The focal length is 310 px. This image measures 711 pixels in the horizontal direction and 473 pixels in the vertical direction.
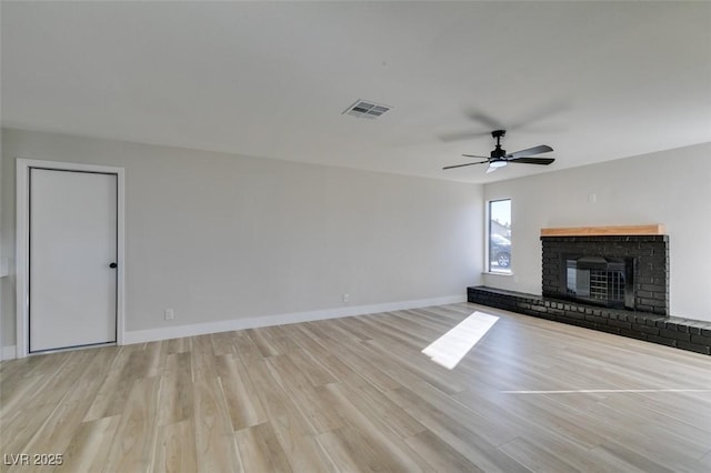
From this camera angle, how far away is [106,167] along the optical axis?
12.3 ft

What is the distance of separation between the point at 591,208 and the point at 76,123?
22.9 feet

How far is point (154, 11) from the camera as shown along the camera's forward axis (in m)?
1.67

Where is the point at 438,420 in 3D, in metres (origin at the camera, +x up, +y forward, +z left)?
(-1.31, 2.21, -0.59)

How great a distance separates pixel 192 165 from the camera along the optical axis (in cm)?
418

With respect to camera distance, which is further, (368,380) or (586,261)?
(586,261)

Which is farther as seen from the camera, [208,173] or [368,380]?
[208,173]

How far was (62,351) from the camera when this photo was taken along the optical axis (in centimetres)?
356

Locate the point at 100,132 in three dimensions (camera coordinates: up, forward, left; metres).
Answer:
(1.18, 3.54, 2.91)

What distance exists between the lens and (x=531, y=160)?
3617 millimetres

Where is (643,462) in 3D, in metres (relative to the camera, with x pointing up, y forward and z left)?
(-1.30, 1.79, -1.66)

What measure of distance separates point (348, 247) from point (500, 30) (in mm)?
3852

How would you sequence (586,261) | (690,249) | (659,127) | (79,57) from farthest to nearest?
(586,261), (690,249), (659,127), (79,57)

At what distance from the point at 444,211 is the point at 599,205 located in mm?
2466

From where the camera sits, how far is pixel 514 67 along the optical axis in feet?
7.24

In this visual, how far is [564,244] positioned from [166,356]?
19.7ft

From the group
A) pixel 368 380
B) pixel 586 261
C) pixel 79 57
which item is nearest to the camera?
pixel 79 57

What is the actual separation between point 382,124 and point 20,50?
279 centimetres

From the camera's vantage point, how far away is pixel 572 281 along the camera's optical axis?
516cm

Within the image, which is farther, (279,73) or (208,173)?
(208,173)

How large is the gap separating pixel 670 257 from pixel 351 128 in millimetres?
4589

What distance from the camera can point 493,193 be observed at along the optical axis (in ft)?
21.4

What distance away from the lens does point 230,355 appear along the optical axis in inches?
135
